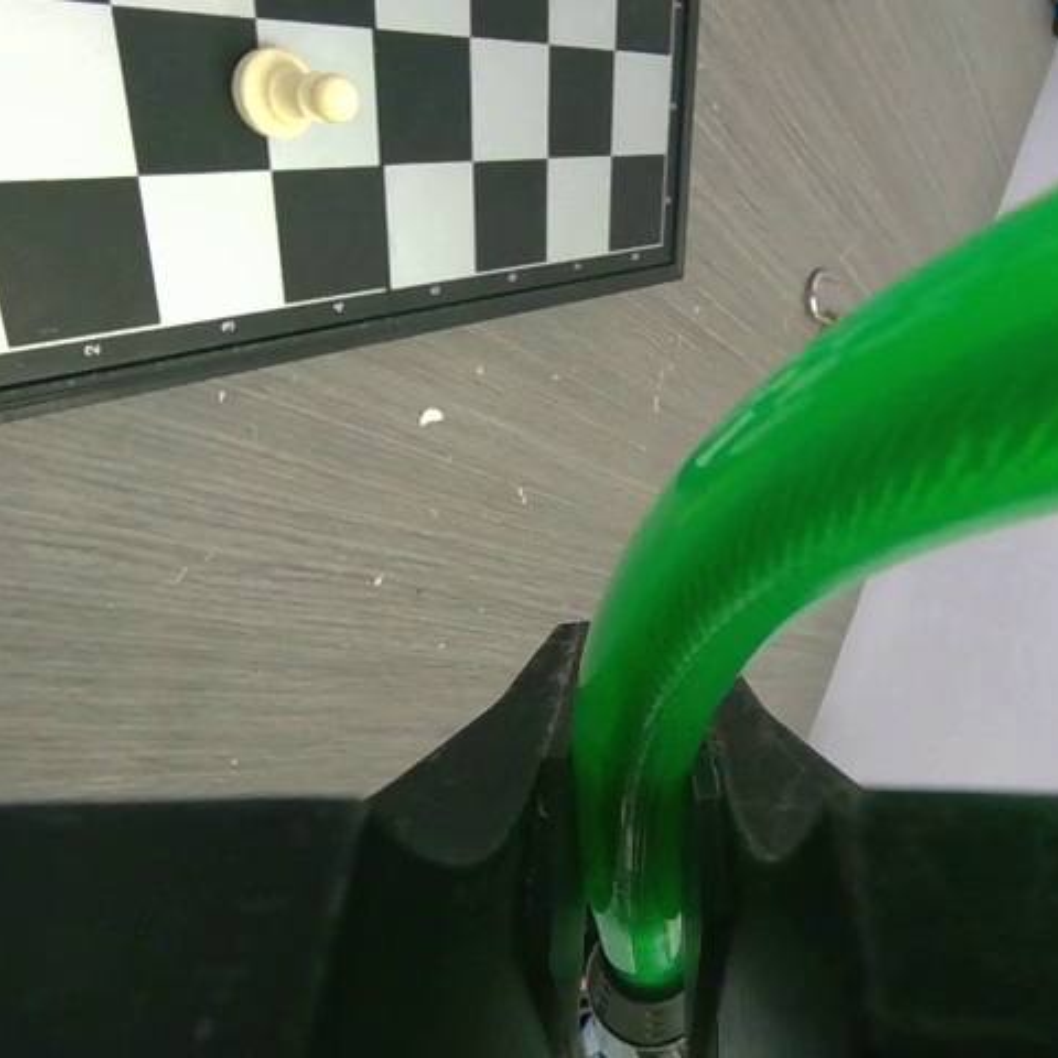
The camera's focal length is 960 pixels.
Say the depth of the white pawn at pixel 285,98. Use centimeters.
23.3 centimeters

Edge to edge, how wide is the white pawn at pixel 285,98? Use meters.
0.018 meters

